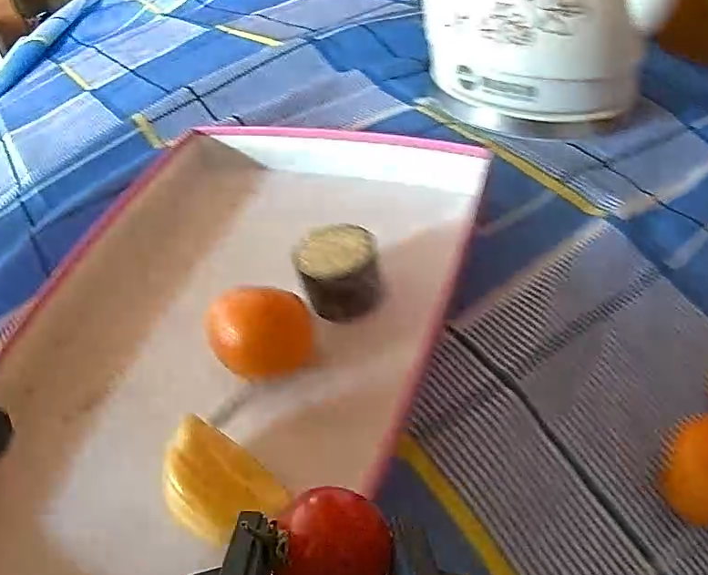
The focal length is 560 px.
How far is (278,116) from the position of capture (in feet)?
1.234

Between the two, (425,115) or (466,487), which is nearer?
(466,487)

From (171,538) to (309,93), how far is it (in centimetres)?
31.8

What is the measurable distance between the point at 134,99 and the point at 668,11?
438 millimetres

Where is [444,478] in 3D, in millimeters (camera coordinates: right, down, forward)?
(33, 67, 189)

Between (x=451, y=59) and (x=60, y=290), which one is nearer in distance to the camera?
(x=60, y=290)

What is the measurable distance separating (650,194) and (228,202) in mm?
242

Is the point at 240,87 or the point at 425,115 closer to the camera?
the point at 425,115

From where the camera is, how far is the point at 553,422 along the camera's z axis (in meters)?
0.199

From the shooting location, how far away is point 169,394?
228 mm

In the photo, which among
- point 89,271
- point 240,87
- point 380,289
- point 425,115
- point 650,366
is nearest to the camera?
point 650,366

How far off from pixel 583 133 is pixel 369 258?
7.56 inches

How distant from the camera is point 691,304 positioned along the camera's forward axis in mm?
229

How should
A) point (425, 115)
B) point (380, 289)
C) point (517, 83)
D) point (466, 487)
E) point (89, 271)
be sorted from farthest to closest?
1. point (425, 115)
2. point (517, 83)
3. point (89, 271)
4. point (380, 289)
5. point (466, 487)

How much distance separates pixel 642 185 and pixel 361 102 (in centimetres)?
19.7

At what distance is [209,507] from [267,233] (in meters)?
0.162

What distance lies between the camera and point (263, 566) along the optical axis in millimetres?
94

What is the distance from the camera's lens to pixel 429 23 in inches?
13.58

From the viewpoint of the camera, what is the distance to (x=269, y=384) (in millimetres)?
224

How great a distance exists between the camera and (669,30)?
0.387 m

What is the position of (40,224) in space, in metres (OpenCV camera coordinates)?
(-0.191, -0.045, 0.306)

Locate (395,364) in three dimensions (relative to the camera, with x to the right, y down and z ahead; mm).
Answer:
(17, 31, 224)

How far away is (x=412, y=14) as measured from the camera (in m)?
0.481
